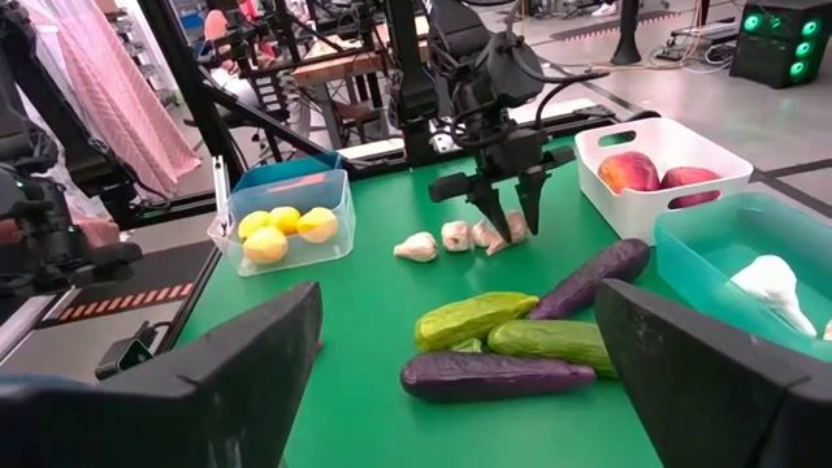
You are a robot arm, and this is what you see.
Which is true of the red apple at pixel (628,170) compared with the long purple eggplant at pixel (446,376): it is farther from the camera, or it is closer to the camera?
farther
To be at the garlic bulb at pixel (417,248), must the long purple eggplant at pixel (446,376) go farther from the camera or closer to it?
farther
Getting the garlic bulb at pixel (417,248) to the white basket at pixel (674,147) means moving it which way on screen, right or left?
right
